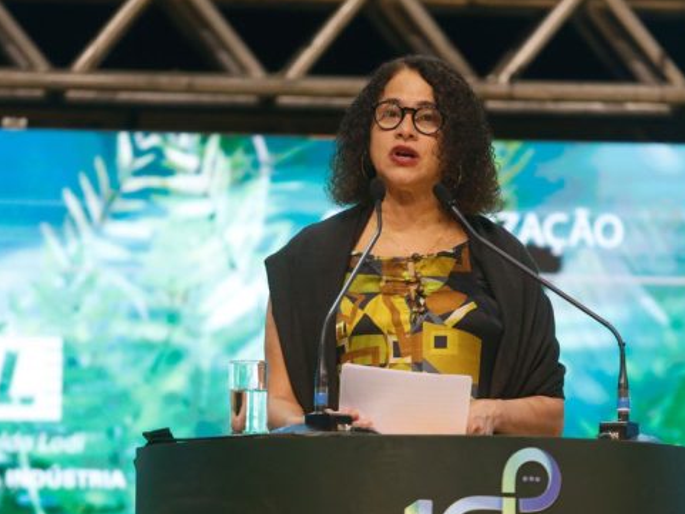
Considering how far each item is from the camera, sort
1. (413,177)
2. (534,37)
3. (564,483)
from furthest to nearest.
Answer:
(534,37)
(413,177)
(564,483)

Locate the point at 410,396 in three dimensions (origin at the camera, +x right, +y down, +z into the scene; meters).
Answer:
(0.10, 0.21, 5.00)

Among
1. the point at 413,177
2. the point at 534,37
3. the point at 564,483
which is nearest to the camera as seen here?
the point at 564,483

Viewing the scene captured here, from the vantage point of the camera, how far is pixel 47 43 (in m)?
13.0

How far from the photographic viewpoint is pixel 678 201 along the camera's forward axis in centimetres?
1223

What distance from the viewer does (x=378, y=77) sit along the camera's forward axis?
609 cm

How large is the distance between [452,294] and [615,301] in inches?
248

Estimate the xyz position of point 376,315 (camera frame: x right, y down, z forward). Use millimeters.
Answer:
(59, 101, 5710)

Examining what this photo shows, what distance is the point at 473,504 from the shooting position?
14.3 ft

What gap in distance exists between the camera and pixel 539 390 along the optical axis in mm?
5792

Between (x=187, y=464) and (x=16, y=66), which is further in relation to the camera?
(x=16, y=66)

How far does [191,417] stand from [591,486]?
7.48 meters

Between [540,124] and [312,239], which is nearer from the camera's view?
[312,239]

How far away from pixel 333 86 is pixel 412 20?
1.26 ft

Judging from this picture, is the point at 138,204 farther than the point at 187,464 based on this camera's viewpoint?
Yes

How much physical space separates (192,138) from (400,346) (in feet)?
21.4

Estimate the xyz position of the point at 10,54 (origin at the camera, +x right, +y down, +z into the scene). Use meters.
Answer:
(-1.19, -0.73, 11.87)

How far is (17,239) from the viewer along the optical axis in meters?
12.1

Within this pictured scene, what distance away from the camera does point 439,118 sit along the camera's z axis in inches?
234

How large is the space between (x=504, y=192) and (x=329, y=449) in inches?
305

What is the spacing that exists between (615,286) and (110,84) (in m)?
2.00

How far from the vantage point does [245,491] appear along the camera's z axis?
446 centimetres

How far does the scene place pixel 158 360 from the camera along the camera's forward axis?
12.0m
